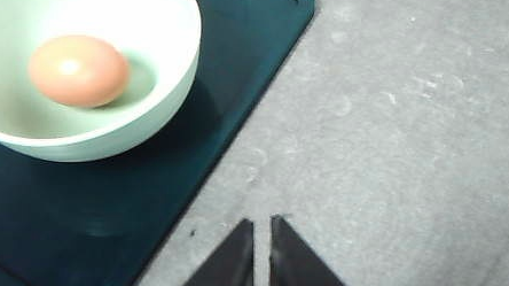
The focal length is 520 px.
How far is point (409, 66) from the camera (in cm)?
33.3
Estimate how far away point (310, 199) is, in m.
0.286
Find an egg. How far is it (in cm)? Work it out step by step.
Pixel: (77, 71)
Edges: (29, 63), (128, 78)
Size in pixels = √((128 - 29)² + (78 - 63)²) = 100 px
Physical size ≈ 5.4 cm
Distance from the camera = focal length · physical size / size in pixels = 520 · 5.4 / 100 = 28.1 cm
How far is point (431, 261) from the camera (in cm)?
26.4
